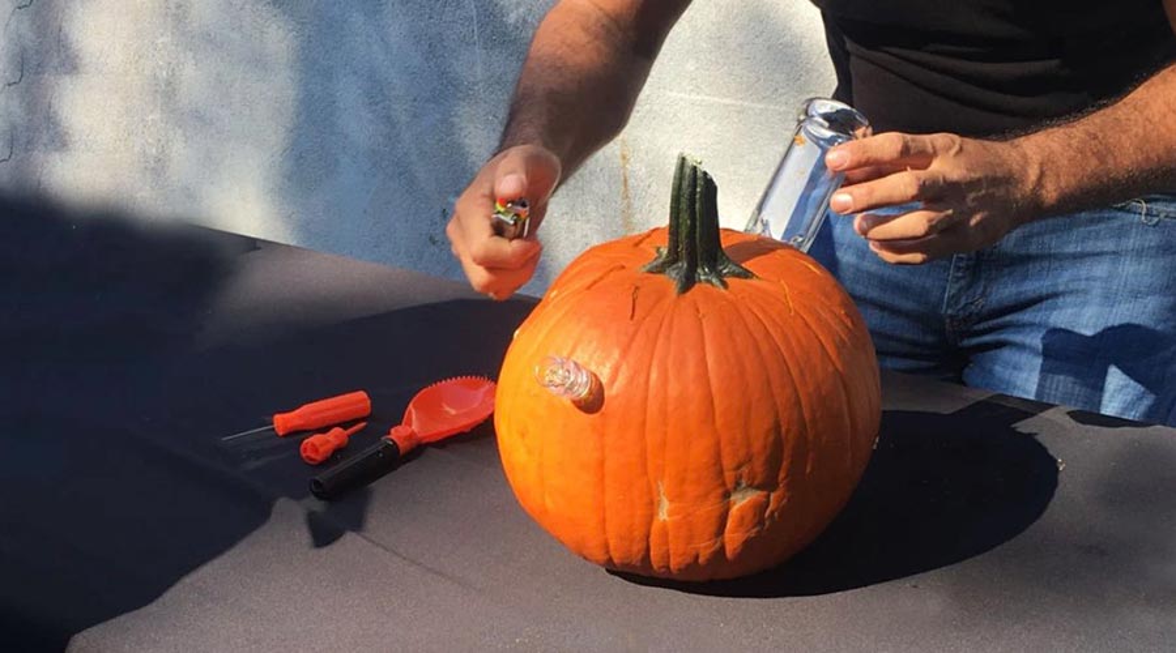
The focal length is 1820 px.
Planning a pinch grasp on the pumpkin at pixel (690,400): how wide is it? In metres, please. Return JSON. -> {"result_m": 0.26}
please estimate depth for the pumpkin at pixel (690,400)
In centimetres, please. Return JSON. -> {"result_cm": 121}
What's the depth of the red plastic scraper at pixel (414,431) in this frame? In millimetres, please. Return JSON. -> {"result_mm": 1424}
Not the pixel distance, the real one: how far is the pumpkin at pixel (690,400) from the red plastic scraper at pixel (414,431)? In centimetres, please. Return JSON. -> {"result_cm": 30}
